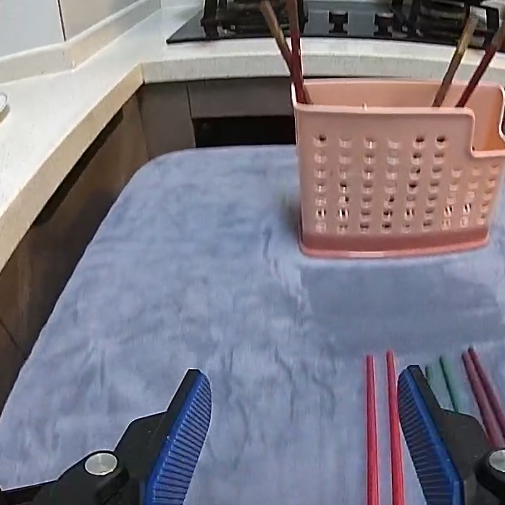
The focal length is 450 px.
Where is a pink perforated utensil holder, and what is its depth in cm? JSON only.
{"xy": [398, 176], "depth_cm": 35.0}
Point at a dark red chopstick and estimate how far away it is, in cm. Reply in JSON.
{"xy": [390, 359], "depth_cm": 31.9}
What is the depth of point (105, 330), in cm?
34.3
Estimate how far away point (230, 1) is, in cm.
88.3
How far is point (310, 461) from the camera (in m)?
0.26
